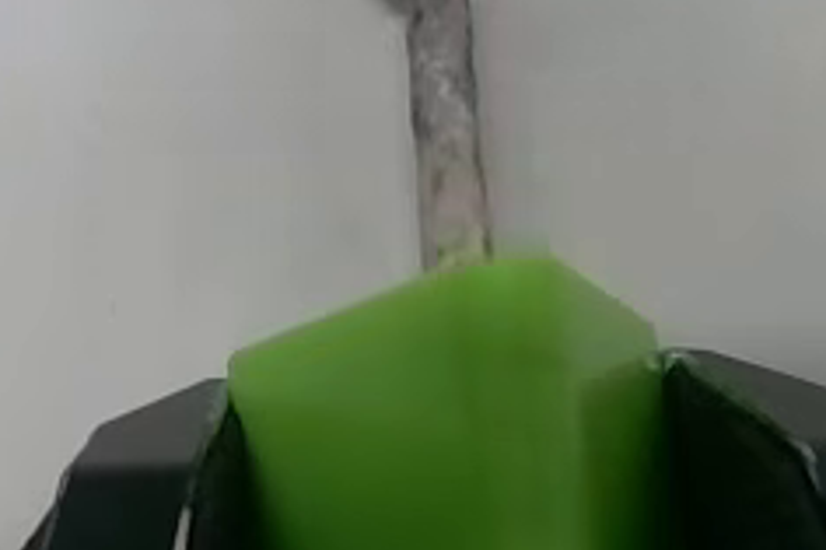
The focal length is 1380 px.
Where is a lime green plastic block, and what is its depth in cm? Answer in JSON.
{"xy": [463, 513], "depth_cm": 7.9}
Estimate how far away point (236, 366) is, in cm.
9.2
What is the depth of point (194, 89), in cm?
10.8
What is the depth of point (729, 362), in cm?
9.3
